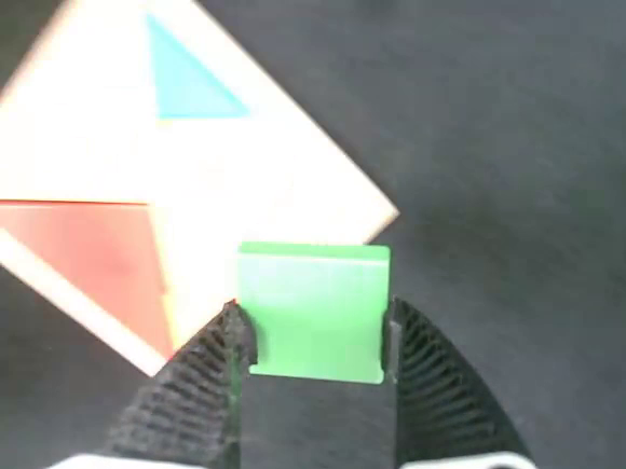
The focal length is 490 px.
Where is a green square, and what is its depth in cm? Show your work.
Position in the image: (315, 301)
Endpoints: (246, 310), (383, 314)
Span in pixels = √((383 − 246)² + (314 − 310)²) = 137 px
Real span ≈ 3.6 cm
Distance = focal length × real span / span in pixels = 490 × 3.6 / 137 = 12.9 cm
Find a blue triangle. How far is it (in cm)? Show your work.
Position in the image: (190, 92)
Endpoints: (157, 105), (199, 63)
Span in pixels = √((199 − 157)² + (105 − 63)²) = 59 px
Real span ≈ 2.1 cm
Distance = focal length × real span / span in pixels = 490 × 2.1 / 59 = 17.4 cm
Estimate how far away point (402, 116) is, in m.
0.18
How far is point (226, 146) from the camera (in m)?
0.18
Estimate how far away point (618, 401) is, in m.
0.23
